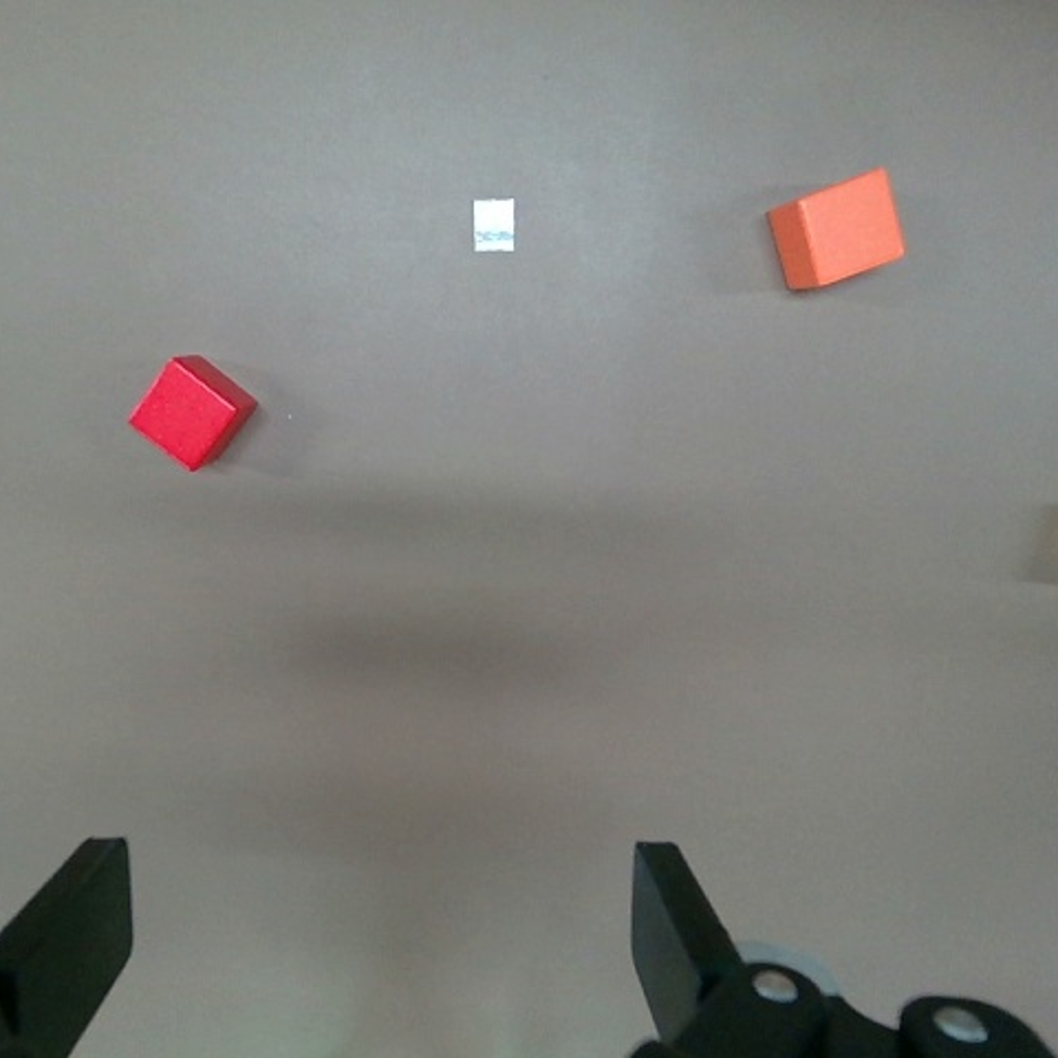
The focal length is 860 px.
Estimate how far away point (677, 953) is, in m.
0.12
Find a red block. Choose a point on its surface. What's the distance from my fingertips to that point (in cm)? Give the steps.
Where the fingertips would meet: pixel (385, 861), depth ≈ 16.4 cm
Red block: pixel (195, 408), depth ≈ 49.8 cm
Forward = object depth - fingertip depth = 49.8 - 16.4 = 33.4 cm
Right of the fingertips ≈ -13.2 cm
Down from the fingertips ≈ -13.8 cm
Distance = √(forward² + right² + down²) = √(33.4² + (-13.2)² + (-13.8)²) = 38.5 cm
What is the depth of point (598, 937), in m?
0.64
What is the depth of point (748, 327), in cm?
52.8
